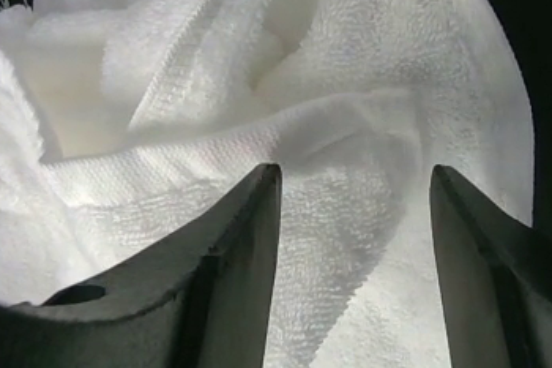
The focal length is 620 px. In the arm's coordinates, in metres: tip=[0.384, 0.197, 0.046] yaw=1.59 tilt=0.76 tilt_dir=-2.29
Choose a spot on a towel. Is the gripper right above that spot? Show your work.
Towel: pixel (216, 29)
Where the gripper would land: (359, 176)
Offset right in the image ≈ -0.042 m
Offset up in the image ≈ 0.032 m
Image right, in the arm's axes = (cos(yaw), sin(yaw)) = (cos(1.59), sin(1.59)) = (-0.019, 1.000)
Image up, in the arm's axes = (-sin(yaw), cos(yaw)) = (-1.000, -0.019)
Move = offset right × image right + offset up × image up = -0.042 × (-0.019, 1.000) + 0.032 × (-1.000, -0.019) = (-0.031, -0.043) m
Target = tip + move = (0.384, 0.197) + (-0.031, -0.043) = (0.353, 0.154) m
Length of the move = √((-0.031)² + (-0.043)²) = 0.053 m
Lined up (within 0.02 m)? 0.053 ≥ 0.02, so no
